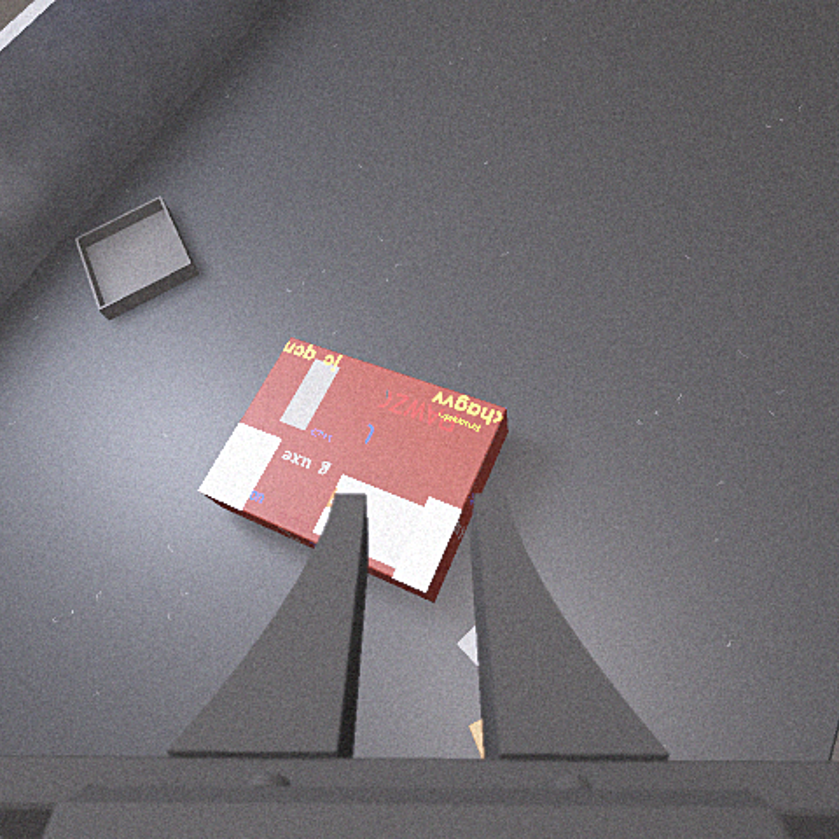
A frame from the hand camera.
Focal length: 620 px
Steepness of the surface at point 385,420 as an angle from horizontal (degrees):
0
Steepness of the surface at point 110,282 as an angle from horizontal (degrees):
0
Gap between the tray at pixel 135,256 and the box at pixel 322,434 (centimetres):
14.7
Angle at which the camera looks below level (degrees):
63
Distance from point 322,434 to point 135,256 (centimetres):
29.1
